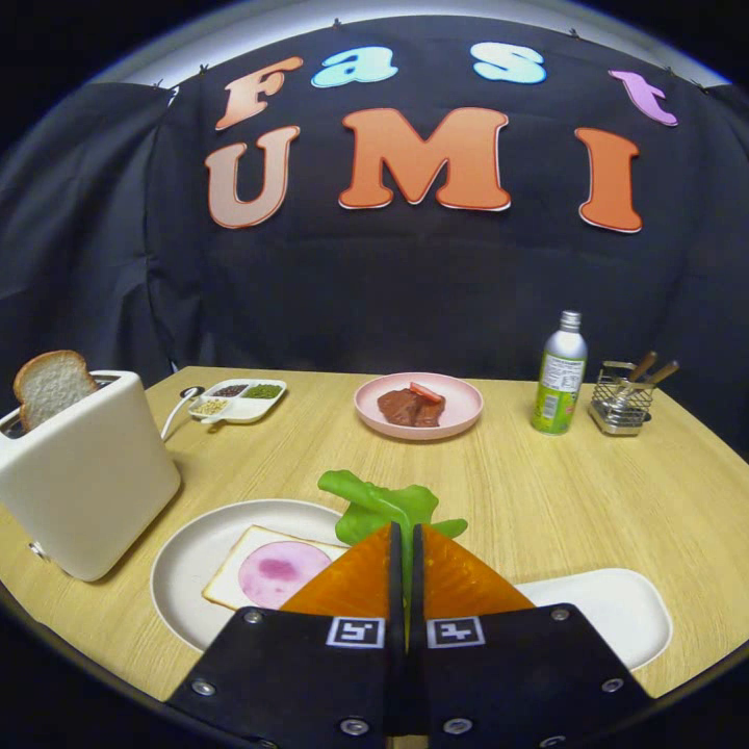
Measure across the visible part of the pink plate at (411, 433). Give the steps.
Actual size ≈ 20.3 cm
Opposite edges: (355, 406), (482, 406)
Size in pixels = 482 − 355 = 127 px
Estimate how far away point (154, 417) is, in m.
0.495
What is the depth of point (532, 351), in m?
0.722
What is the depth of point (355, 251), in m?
0.692
